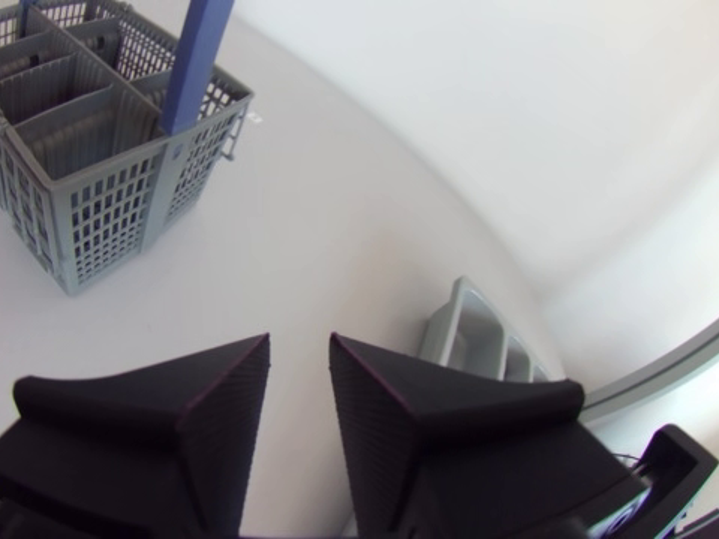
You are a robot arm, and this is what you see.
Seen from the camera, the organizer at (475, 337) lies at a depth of 37.7 centimetres.
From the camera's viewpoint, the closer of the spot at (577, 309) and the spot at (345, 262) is the spot at (345, 262).
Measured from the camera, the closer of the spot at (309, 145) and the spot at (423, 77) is the spot at (309, 145).
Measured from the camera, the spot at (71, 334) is 15.4 centimetres away.
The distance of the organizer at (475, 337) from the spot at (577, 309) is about 49.4 centimetres.
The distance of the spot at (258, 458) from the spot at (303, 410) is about 5.1 centimetres.
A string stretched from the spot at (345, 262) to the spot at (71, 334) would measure 25.4 centimetres.
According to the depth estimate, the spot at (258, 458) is 19.7 centimetres from the camera.
